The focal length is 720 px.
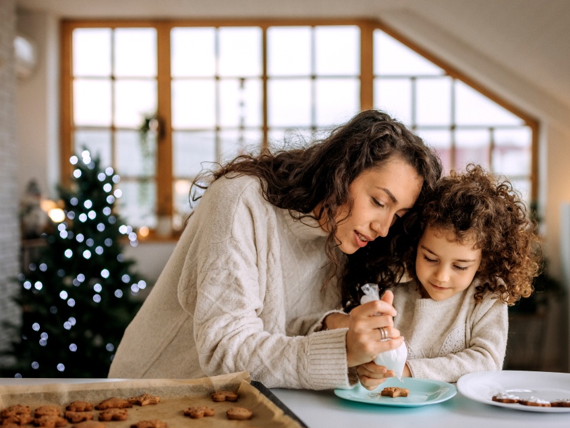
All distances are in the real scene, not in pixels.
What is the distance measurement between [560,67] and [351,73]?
1768 millimetres

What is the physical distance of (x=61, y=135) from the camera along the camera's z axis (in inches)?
234

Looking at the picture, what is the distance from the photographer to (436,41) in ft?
18.1

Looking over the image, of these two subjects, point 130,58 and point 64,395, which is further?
point 130,58

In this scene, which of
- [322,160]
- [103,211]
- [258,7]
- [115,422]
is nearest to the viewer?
[115,422]

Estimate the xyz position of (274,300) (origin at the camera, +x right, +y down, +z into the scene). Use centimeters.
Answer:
(-2, 19, 156)

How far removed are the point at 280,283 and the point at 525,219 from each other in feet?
2.06

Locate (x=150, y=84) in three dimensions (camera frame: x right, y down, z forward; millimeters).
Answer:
(-1085, -1045, 5915)

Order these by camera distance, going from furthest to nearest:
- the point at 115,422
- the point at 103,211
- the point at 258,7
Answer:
1. the point at 258,7
2. the point at 103,211
3. the point at 115,422

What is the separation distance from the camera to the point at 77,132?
234 inches

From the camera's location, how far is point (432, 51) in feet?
18.8

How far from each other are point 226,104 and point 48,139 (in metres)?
1.42

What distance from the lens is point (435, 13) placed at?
5.11 metres

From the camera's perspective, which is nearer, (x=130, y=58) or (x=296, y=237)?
(x=296, y=237)

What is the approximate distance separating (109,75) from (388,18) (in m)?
2.27

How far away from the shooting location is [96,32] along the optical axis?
5.92 meters

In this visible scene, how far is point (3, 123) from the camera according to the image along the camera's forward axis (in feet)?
14.8

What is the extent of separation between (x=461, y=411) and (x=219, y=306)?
1.60 feet

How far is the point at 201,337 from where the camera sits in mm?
1371

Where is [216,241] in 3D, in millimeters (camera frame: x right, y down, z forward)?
(-136, 54, 1435)

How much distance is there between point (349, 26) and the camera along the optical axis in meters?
5.83

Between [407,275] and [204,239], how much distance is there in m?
0.57

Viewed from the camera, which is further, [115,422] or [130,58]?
[130,58]
